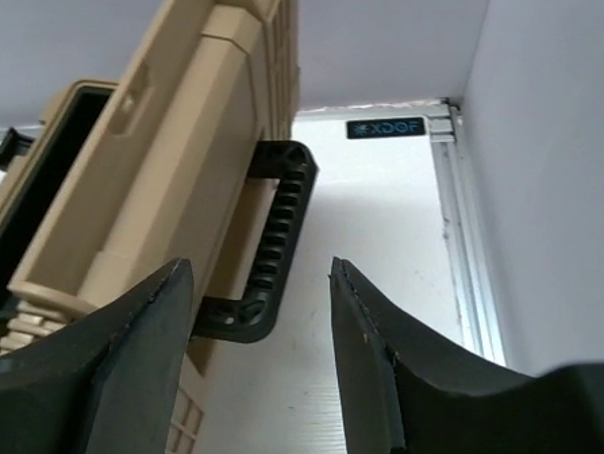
Distance (point [545, 341], point [81, 433]) (inches):
20.5
Distance (point [465, 333], point [112, 450]) (inches):
22.4
Distance (point [14, 124], point [30, 4]) (inches):
9.9
farther object (point [465, 333] | point [14, 124]):
point [14, 124]
more distant: point [545, 341] or point [81, 433]:
point [545, 341]
point [30, 4] vs point [112, 450] farther:
point [30, 4]
distance from camera to point [296, 395] (inches):
22.8
